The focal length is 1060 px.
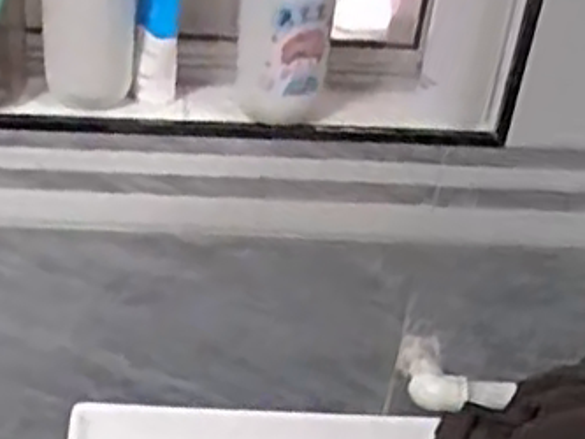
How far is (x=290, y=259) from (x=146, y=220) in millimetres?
139

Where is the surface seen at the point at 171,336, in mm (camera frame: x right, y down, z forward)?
(-117, 112, 1010)

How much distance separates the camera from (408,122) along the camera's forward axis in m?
0.95

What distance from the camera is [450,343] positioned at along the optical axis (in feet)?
3.44

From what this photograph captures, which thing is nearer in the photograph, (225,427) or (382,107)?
(225,427)

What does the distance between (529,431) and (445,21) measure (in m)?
0.51

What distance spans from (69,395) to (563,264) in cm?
48.4

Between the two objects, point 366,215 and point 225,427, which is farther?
point 366,215

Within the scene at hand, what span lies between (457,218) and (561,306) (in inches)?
5.28

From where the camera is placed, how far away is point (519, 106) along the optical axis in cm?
129.7

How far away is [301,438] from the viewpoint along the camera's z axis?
2.715 ft

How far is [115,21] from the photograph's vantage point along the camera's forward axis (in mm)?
895

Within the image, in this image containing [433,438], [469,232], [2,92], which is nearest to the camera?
[433,438]

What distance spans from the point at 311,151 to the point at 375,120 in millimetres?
60

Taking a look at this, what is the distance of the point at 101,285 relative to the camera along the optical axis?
0.97 meters

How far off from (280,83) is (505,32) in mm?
354

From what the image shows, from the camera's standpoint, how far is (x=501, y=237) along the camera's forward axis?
1005 mm

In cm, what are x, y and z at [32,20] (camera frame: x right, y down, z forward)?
(-22.0, -16.7, 89.8)

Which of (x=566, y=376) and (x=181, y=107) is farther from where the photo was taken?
(x=181, y=107)

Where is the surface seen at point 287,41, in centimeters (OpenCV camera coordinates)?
(-0.6, -14.2, 87.6)

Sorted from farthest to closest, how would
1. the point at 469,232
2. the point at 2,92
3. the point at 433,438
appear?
the point at 469,232, the point at 2,92, the point at 433,438

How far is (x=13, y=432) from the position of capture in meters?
0.99

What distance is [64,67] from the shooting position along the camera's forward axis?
0.92 m
